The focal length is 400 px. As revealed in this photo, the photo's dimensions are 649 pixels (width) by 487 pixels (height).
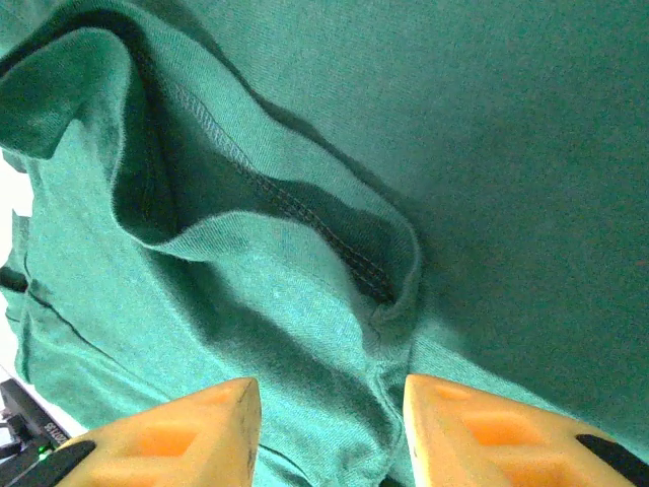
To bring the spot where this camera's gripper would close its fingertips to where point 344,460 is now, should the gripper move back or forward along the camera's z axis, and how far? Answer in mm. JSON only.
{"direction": "forward", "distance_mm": 32}

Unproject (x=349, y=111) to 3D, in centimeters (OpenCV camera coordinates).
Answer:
(0.6, -3.3, 10.0)

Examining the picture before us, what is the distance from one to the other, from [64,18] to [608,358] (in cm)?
16.7

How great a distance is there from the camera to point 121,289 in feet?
0.606

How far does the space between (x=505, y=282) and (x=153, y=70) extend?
121 millimetres

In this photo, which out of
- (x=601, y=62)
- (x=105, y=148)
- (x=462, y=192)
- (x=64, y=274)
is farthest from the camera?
(x=64, y=274)

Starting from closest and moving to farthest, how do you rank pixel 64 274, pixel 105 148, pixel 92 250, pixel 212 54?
pixel 212 54 → pixel 105 148 → pixel 92 250 → pixel 64 274

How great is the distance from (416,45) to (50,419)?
16.11 inches

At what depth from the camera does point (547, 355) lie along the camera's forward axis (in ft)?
0.296

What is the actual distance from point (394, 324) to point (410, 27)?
67 mm

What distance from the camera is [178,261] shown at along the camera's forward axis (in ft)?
0.458

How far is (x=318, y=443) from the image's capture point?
0.436 feet

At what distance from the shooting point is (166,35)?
116mm

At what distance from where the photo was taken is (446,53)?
8.4 centimetres

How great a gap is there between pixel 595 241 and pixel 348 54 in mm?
69

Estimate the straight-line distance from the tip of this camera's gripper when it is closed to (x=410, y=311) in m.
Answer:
0.028

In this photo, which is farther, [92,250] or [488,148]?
[92,250]

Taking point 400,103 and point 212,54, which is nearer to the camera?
point 400,103

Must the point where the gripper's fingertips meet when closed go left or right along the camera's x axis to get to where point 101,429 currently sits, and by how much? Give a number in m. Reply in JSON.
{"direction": "left", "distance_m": 0.040}

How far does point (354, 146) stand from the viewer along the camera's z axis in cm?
10.2

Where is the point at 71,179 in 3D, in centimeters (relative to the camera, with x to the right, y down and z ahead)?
(-11.6, -2.9, 17.8)

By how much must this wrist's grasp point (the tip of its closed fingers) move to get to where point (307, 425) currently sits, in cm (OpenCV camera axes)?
(-0.8, 2.5, 3.7)

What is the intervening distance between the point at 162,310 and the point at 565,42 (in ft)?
0.542

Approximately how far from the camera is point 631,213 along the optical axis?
0.074m

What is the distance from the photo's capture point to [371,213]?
0.104m

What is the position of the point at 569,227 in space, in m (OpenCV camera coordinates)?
(0.050, -0.003, 0.080)

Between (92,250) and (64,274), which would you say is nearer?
(92,250)
